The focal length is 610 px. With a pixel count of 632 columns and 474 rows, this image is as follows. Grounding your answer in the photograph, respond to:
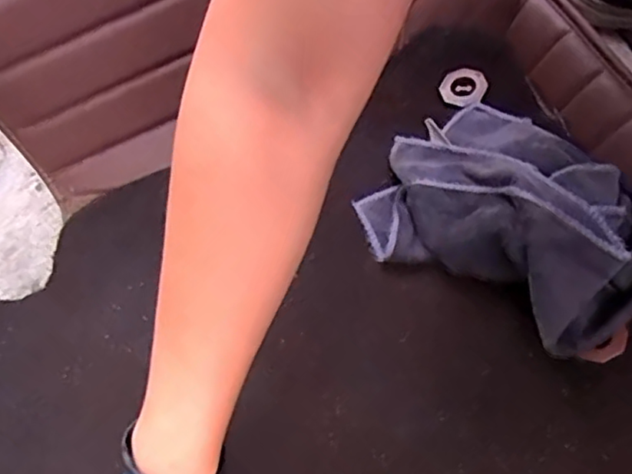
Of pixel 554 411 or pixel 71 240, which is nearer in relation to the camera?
pixel 554 411

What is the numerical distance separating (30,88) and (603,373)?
0.52m

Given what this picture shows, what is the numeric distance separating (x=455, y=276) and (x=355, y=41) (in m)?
0.26

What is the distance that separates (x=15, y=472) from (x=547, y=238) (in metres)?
0.42

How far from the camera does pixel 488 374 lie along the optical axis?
0.44 metres

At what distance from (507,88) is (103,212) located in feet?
1.28

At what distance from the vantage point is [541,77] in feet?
1.79

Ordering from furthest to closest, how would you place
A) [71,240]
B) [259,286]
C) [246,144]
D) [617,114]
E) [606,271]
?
[71,240], [617,114], [606,271], [259,286], [246,144]

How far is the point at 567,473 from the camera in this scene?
0.39m

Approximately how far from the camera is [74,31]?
0.52 meters

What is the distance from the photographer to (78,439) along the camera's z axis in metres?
0.48

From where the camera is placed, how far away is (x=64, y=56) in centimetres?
53.3

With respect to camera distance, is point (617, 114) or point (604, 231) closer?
point (604, 231)

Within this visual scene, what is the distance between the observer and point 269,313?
0.33 meters

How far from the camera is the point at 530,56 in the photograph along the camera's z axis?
55.8 centimetres

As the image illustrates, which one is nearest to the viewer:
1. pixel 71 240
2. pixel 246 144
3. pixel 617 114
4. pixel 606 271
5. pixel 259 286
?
pixel 246 144

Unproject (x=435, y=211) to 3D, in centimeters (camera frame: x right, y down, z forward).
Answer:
(9.5, -1.9, 48.3)

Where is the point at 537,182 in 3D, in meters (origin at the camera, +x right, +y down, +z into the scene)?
(0.161, -0.038, 0.444)

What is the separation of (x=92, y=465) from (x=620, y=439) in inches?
15.25

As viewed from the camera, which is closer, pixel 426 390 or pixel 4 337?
pixel 426 390

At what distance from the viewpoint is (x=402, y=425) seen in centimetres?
42.4

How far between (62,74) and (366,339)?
0.34m

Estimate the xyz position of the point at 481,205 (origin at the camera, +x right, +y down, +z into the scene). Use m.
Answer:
(0.128, -0.023, 0.473)
